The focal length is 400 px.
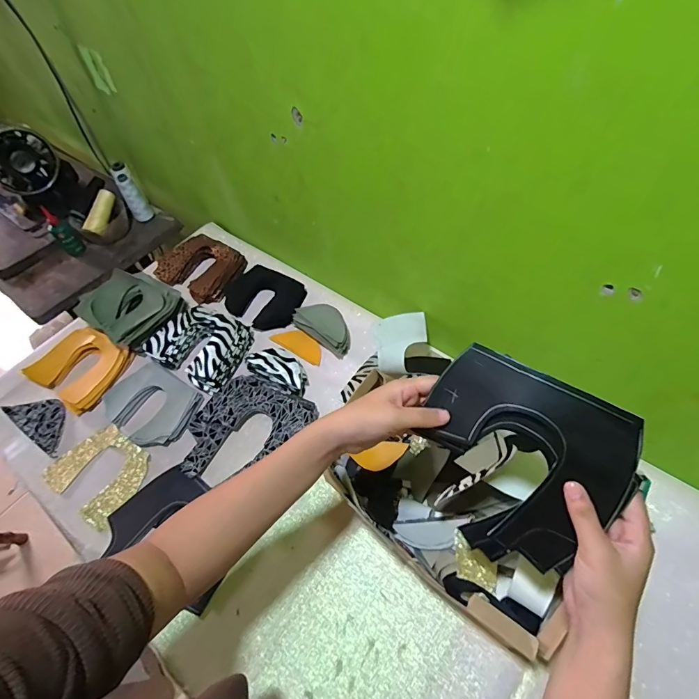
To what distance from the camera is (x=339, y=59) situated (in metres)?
0.472

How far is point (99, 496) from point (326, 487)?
35.4cm

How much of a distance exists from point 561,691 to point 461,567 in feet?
0.580

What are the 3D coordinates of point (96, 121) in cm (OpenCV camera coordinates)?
(-61.3, -55.3, 96.6)

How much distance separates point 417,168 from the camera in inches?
19.82

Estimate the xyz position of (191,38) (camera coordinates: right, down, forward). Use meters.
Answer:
(-0.226, -0.444, 0.569)

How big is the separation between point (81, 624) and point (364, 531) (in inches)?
14.67

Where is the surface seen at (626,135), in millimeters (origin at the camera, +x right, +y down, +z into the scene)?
(232, -180, 335)

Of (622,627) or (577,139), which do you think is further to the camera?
(577,139)

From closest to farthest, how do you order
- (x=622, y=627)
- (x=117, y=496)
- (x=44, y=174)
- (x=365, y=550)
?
(x=622, y=627)
(x=365, y=550)
(x=117, y=496)
(x=44, y=174)

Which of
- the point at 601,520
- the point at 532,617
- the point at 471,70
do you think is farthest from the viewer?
the point at 532,617

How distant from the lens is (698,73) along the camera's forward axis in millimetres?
282

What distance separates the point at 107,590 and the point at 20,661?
0.192ft

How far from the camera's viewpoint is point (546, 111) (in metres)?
0.360

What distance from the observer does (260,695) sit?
471 mm

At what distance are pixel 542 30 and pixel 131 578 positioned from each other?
0.531m

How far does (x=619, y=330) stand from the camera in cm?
46.5

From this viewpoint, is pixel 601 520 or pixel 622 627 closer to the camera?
pixel 622 627

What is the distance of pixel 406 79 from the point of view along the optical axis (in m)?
0.436

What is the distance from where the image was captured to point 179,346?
28.71 inches

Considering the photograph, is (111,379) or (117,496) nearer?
(117,496)

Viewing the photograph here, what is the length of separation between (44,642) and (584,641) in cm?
36.8

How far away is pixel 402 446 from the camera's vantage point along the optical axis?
0.596 meters
